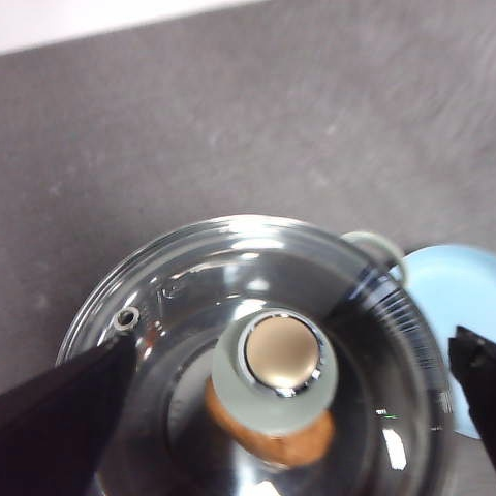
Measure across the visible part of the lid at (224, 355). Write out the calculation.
Actual span ~ 24.4 cm
Endpoints: (59, 355), (439, 355)
Span in pixels = 439 - 59 = 380 px
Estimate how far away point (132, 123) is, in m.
0.563
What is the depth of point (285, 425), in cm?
25.1
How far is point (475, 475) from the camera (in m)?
0.418
